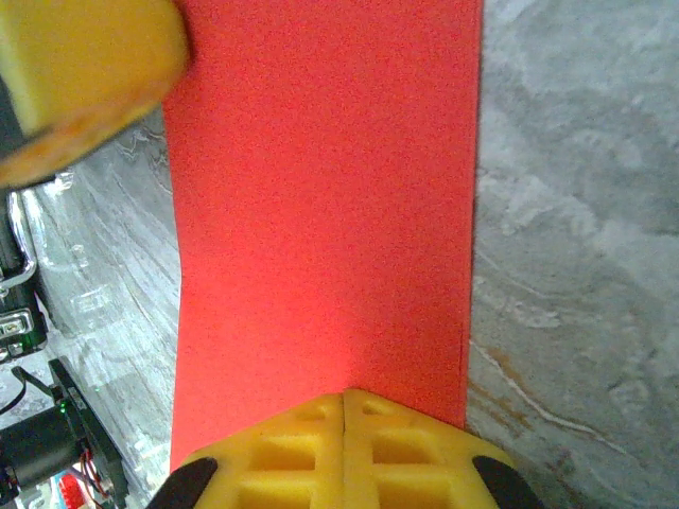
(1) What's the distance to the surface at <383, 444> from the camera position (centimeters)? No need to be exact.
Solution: 7 centimeters
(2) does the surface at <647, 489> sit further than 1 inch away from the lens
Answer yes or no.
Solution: yes
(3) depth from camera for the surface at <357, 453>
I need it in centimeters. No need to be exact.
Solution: 6 centimeters
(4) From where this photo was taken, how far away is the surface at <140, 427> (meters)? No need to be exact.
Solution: 0.26 meters
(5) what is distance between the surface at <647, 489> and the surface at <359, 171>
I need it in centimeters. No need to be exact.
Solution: 6 centimeters
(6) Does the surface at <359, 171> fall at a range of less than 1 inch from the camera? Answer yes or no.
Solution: no
